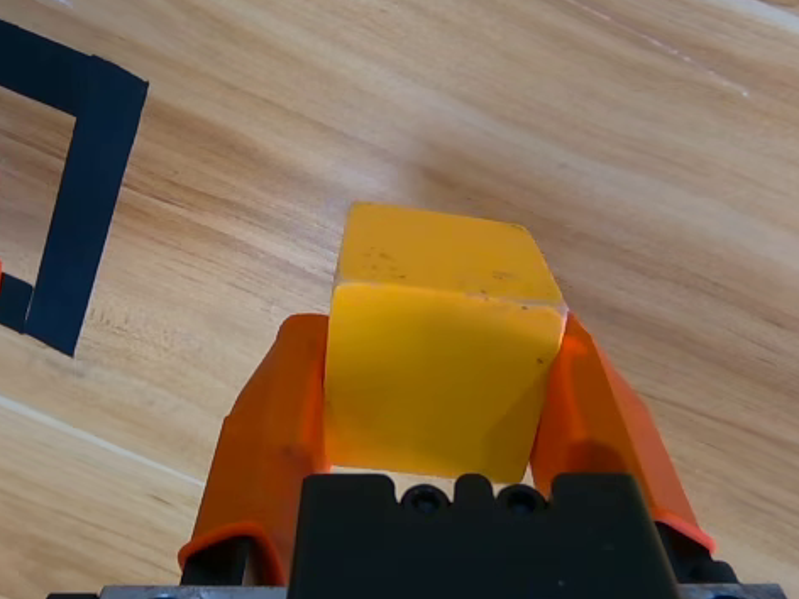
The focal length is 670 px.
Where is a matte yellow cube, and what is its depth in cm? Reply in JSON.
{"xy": [449, 312], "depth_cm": 11.8}
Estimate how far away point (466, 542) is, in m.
0.07
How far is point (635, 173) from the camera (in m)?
0.20
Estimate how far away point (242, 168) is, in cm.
21.1
